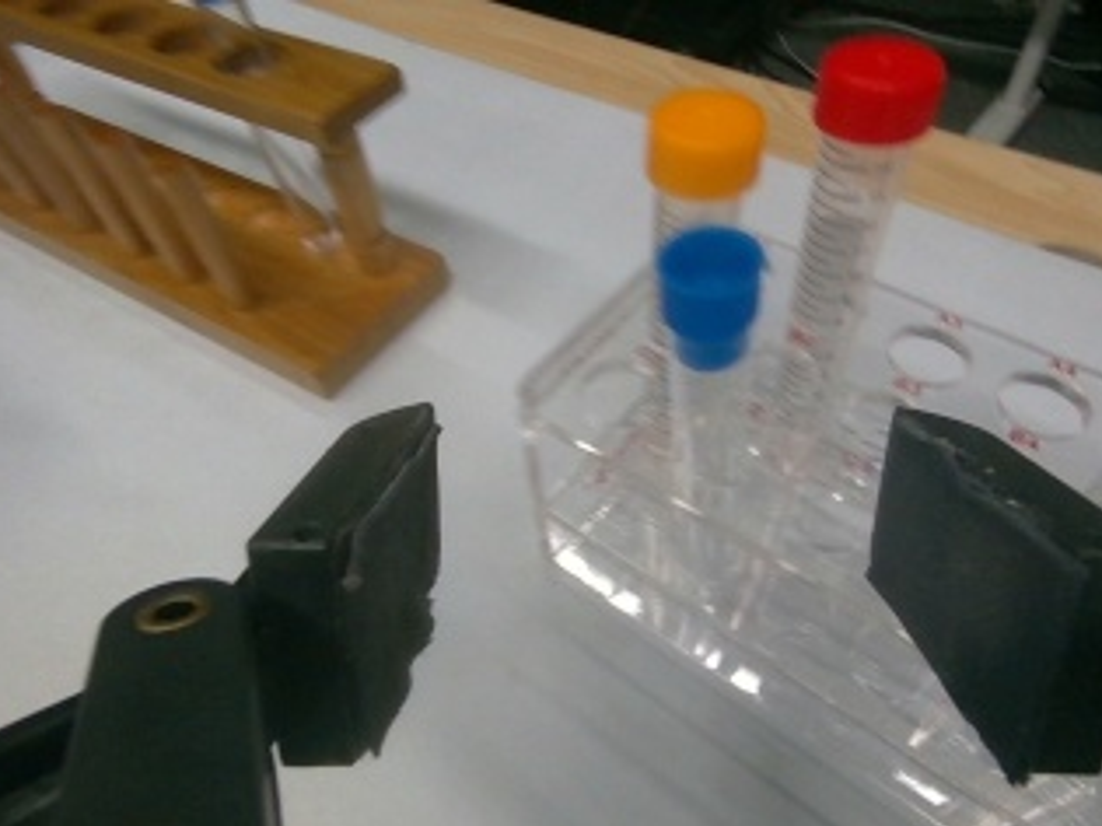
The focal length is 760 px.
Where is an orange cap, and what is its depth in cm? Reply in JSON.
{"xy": [704, 148], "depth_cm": 12.8}
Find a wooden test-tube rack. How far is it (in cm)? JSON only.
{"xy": [204, 243], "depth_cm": 24.0}
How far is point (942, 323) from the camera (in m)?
0.168
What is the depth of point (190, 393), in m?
0.261
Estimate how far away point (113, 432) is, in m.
0.251
